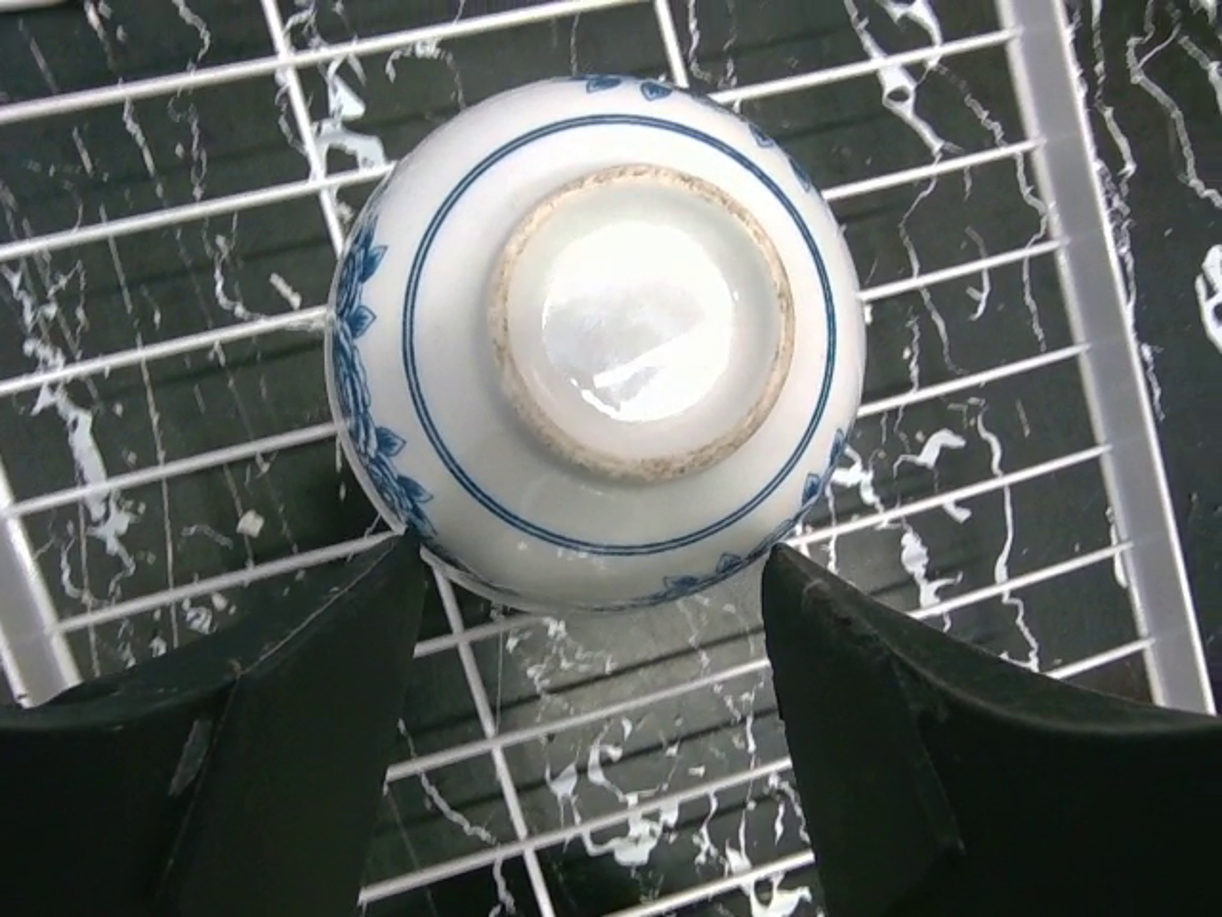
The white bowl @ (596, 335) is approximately 9.1 cm in width.
